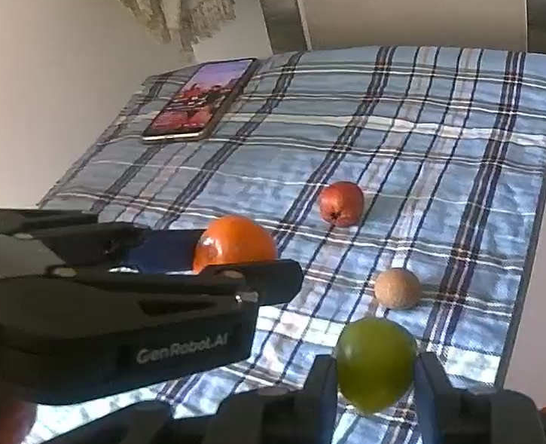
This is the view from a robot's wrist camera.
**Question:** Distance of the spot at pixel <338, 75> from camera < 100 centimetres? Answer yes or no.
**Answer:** yes

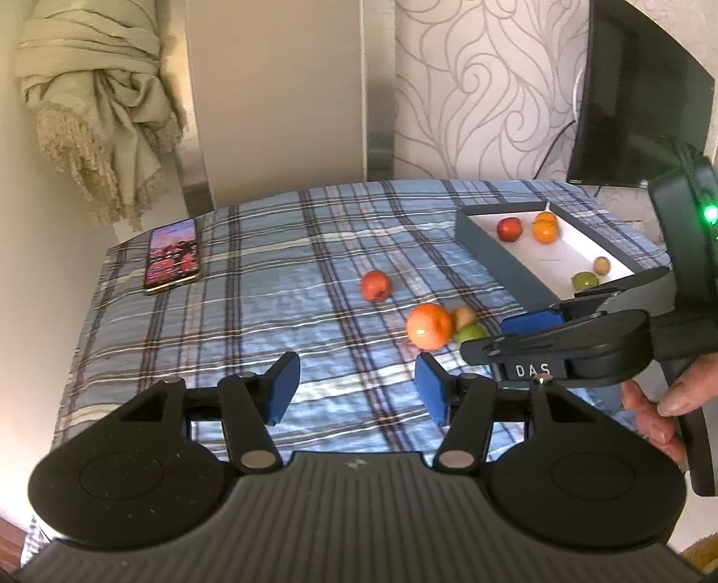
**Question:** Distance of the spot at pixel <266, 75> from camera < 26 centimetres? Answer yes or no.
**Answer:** no

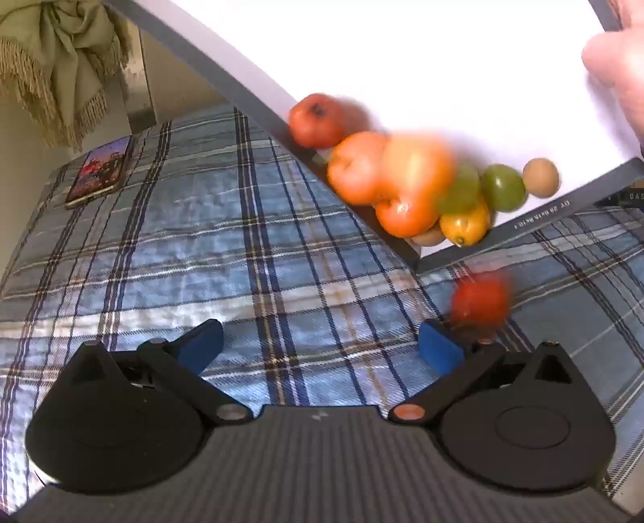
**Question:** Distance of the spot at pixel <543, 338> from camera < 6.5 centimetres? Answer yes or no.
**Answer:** no

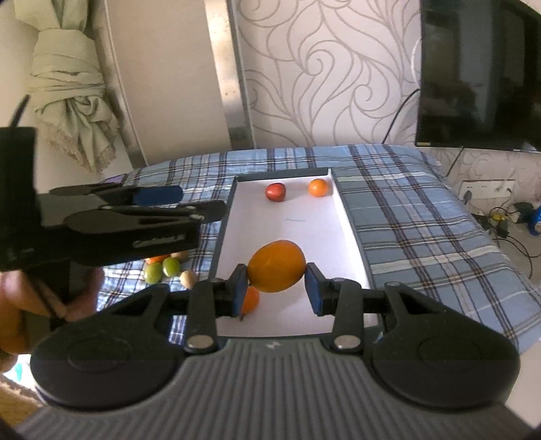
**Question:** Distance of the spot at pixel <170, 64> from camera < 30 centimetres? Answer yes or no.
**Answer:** no

